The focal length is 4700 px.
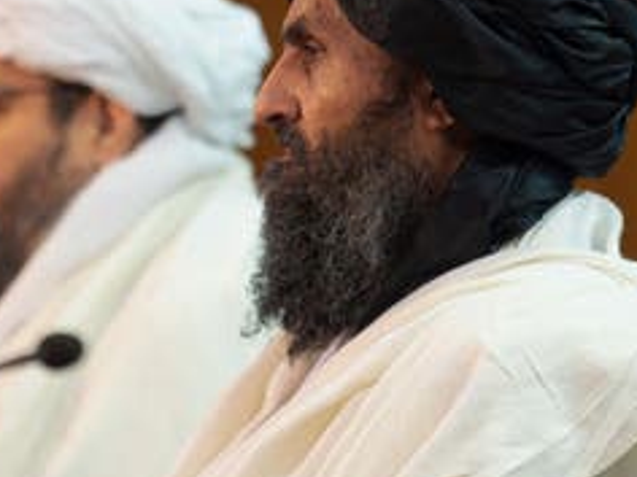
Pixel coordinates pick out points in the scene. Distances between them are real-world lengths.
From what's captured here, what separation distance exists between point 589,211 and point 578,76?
6.7 inches

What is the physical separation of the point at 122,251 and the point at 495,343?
3.30m

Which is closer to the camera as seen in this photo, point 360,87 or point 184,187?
point 360,87

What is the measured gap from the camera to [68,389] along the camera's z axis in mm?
7618

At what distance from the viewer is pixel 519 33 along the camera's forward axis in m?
5.14

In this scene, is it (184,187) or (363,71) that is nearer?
(363,71)

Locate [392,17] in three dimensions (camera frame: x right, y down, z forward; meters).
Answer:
(0.08, -0.25, 5.29)

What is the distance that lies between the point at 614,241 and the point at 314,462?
0.59 metres

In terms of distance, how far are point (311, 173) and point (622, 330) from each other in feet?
2.79

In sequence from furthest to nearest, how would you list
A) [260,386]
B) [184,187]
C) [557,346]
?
1. [184,187]
2. [260,386]
3. [557,346]

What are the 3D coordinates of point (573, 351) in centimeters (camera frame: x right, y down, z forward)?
(25, 11, 463)

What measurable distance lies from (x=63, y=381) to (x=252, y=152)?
3.86m

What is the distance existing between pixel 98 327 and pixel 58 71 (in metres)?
0.78

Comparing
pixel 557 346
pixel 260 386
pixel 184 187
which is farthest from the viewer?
pixel 184 187

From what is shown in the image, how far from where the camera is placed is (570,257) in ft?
16.5

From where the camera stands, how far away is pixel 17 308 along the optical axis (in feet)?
26.4

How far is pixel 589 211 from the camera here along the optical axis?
5285mm

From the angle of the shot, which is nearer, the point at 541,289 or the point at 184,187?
the point at 541,289

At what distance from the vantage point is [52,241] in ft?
26.3

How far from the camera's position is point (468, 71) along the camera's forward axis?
203 inches

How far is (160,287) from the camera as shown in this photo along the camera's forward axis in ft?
25.0

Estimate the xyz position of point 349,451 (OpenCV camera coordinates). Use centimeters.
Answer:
(3, 22, 476)

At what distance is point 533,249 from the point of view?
5.12m
